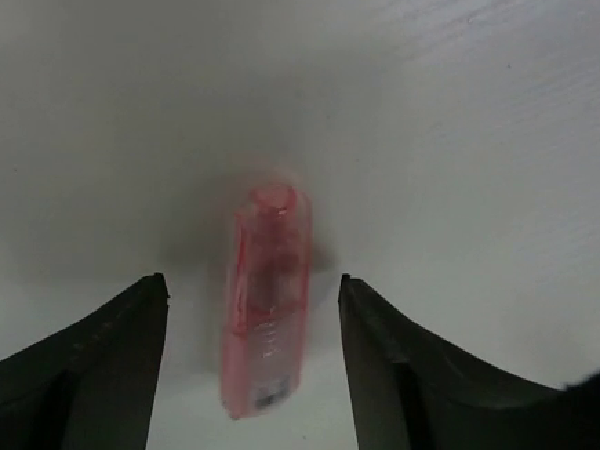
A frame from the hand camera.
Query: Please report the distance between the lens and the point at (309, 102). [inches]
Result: 5.0 in.
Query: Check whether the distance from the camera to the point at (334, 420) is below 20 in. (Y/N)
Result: Y.
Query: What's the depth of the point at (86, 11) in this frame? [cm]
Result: 10.8 cm.
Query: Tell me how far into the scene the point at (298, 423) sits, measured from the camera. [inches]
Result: 8.2 in.
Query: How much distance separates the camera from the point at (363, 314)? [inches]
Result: 4.6 in.
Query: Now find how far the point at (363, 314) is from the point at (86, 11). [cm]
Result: 8.5 cm.
